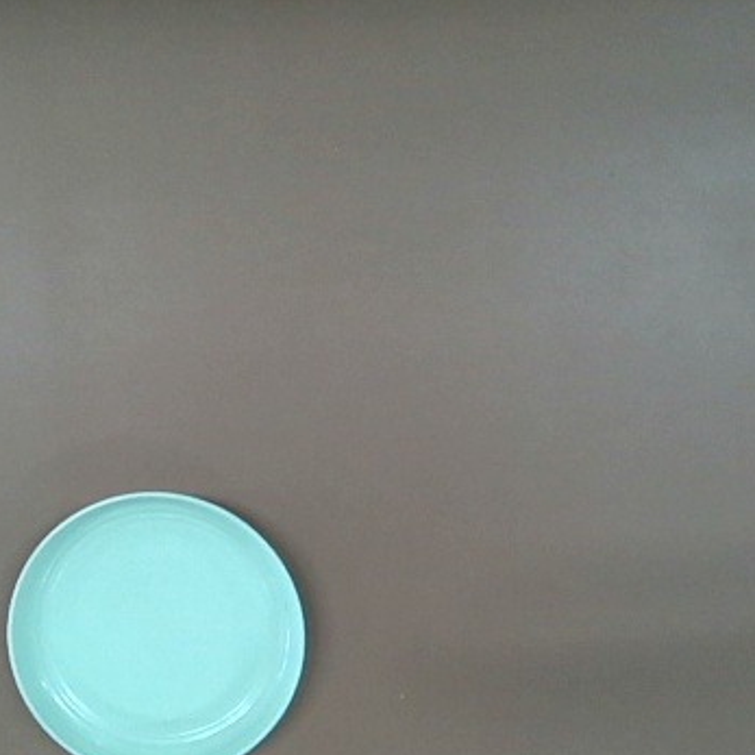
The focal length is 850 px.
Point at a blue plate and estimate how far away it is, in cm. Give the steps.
Location: (155, 612)
Edge pixels: (52, 532), (260, 740)
Span in pixels = √((260 − 52)² + (740 − 532)²) = 294 px
Actual span ≈ 19.7 cm
Distance from the camera = focal length × actual span ÷ span in pixels = 850 × 19.7 ÷ 294 = 57.0 cm
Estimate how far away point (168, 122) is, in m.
0.543
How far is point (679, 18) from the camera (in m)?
0.529
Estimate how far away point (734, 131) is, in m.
0.536
